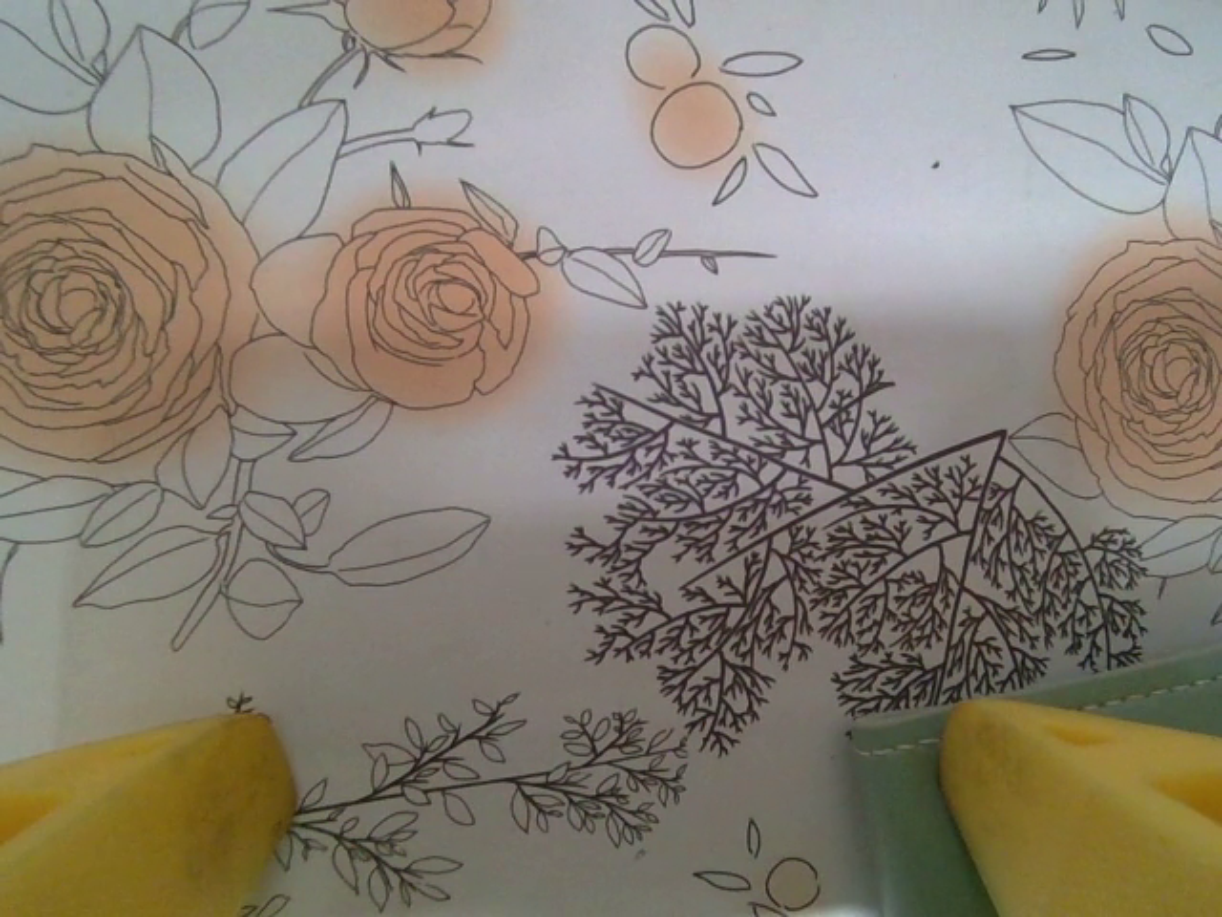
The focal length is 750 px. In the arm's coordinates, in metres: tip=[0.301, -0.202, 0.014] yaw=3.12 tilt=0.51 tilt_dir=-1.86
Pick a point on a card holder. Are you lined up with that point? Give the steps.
Card holder: at (907, 814)
Where the gripper would land: (628, 724)
Error right in the picture: about 0.037 m
Error up in the picture: about -0.013 m
Picture right, in the arm's axes = (cos(yaw), sin(yaw)) = (cos(3.12), sin(3.12)) = (-1.000, 0.022)
Picture up, in the arm's axes = (-sin(yaw), cos(yaw)) = (-0.022, -1.000)
Move = error right * picture right + error up * picture up = 0.037 * (-1.000, 0.022) + (-0.013) * (-0.022, -1.000) = (-0.037, 0.014) m
Goal = tip + move = (0.301, -0.202) + (-0.037, 0.014) = (0.264, -0.188) m
Length of the move = sqrt((-0.037)^2 + 0.014^2) = 0.040 m
Lined up (within 0.02 m)? 0.040 >= 0.02, so no
